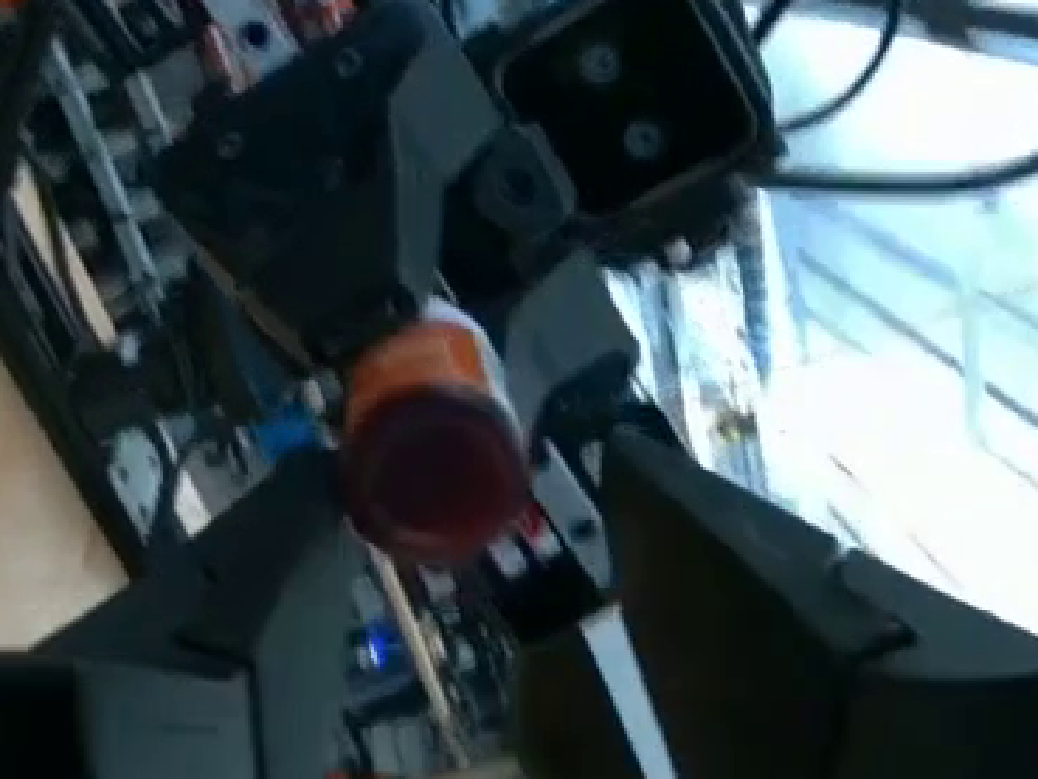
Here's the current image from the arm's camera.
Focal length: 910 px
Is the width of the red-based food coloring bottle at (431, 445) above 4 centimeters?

no

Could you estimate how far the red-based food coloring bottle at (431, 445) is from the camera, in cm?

9.2

